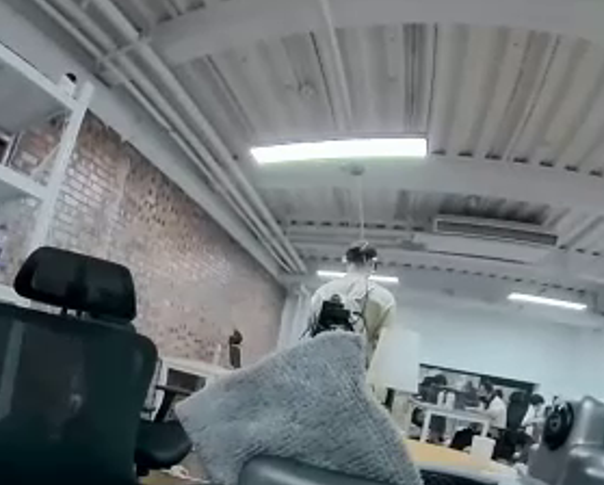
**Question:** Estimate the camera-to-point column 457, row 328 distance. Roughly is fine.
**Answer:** About 5.6m.

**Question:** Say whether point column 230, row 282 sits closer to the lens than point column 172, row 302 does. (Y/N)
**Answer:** N.

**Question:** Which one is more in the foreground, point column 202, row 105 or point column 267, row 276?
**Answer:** Point column 202, row 105.

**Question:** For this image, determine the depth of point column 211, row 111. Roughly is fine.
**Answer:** About 3.0m.

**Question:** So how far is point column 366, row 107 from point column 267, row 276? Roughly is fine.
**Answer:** About 3.6m.

